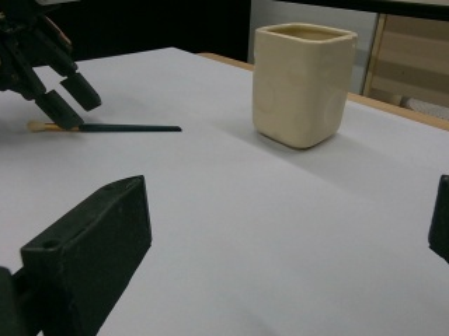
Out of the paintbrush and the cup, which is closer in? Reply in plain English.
The nearer one is the cup.

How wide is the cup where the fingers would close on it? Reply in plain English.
9.6 cm, roughly.

